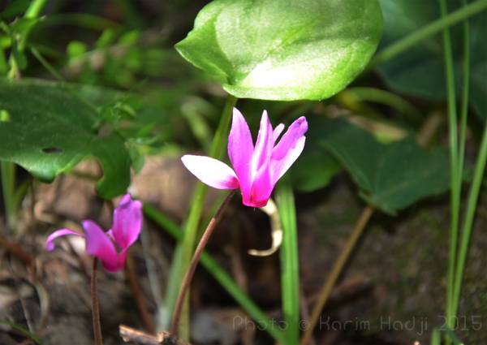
Q1. The pink cyclamen flower located at column 251, row 158 is how far from the camera?
A1. 23.5 cm

Q2. Can you tell how far the reflexed petal located at column 240, row 149 is from the camera?
A2. 23.4 cm

Q3. Work out how far the large green leaf located at column 384, row 165 is from the camera's viewpoint.
A3. 31.8 cm

Q4. Q: distance between the large green leaf located at column 384, row 165 and the pink cyclamen flower located at column 251, row 158?
A4. 9.4 cm

Q5. Find the distance between the surface at column 361, row 48 and the camera.
A5. 25.5 cm

